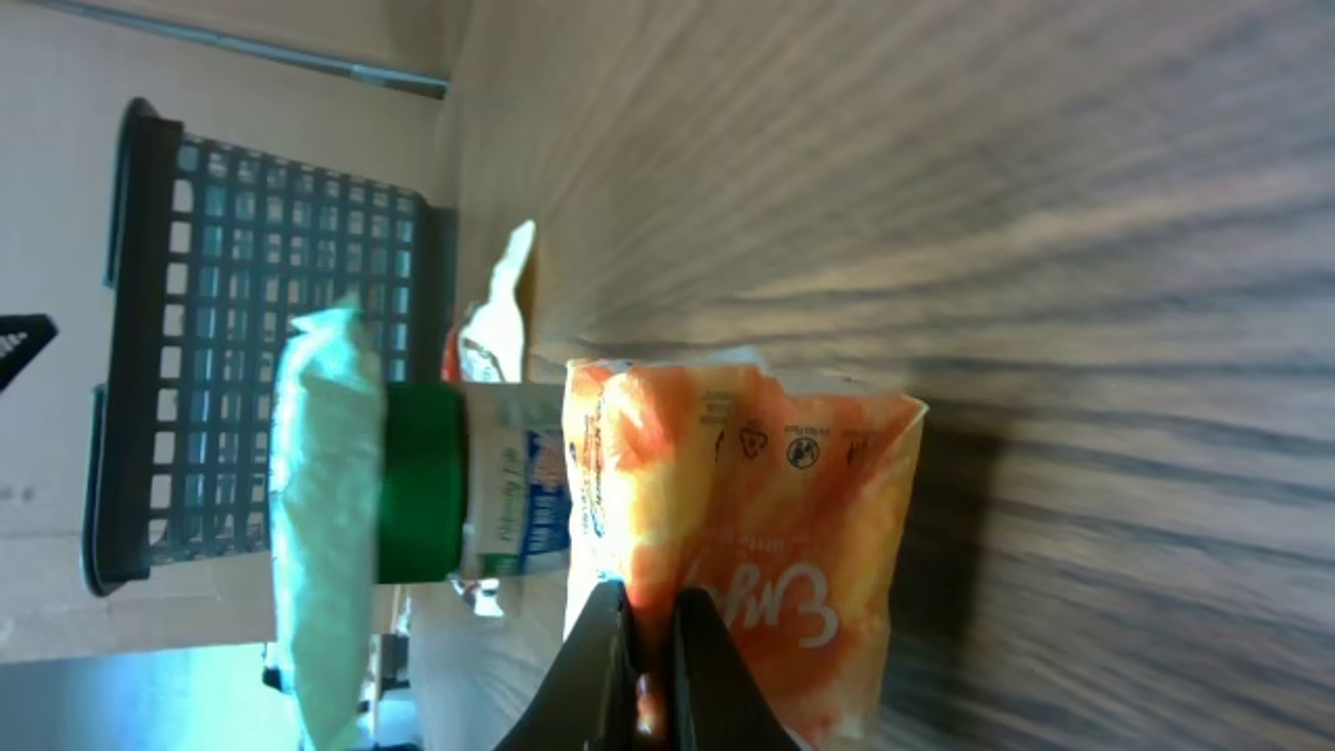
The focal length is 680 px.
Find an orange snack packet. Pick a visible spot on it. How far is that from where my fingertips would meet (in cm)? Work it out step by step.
Where the fingertips would meet: pixel (660, 621), depth: about 9.5 cm
Orange snack packet: pixel (743, 480), depth: about 9.6 cm
Ahead = object depth - fingertip depth = 9.6 - 9.5 = 0.1 cm
Right of the fingertips: about 1.2 cm
Down from the fingertips: about -2.0 cm
Distance = sqrt(ahead^2 + right^2 + down^2) = sqrt(0.1^2 + 1.2^2 + (-2.0)^2) = 2.3 cm
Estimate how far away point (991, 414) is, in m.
0.109
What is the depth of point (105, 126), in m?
0.819
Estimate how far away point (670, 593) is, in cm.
8.5
